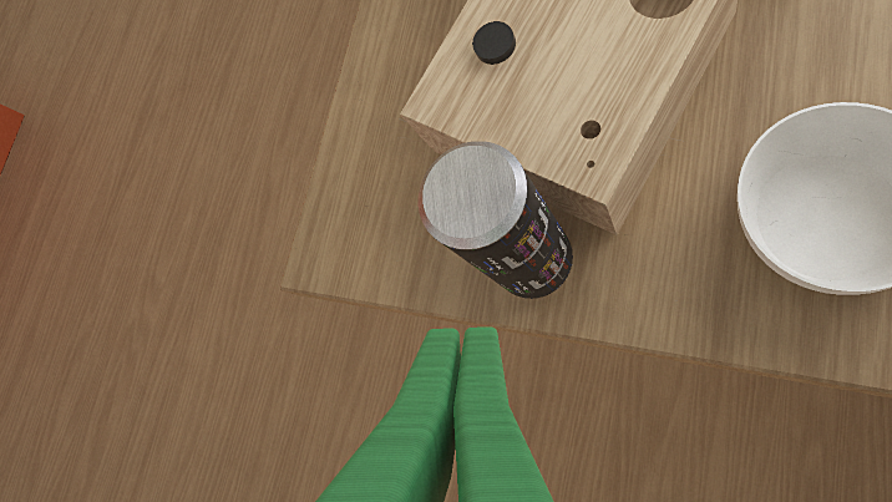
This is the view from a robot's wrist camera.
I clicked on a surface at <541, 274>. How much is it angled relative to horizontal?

90°

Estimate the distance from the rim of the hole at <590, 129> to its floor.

20mm

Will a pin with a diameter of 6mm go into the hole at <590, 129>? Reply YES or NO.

YES

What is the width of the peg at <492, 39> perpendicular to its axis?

27mm

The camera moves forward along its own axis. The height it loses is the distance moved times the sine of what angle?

64°

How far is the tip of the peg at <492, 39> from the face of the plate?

7mm

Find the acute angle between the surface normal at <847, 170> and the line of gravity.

0°

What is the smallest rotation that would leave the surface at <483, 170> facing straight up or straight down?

0°

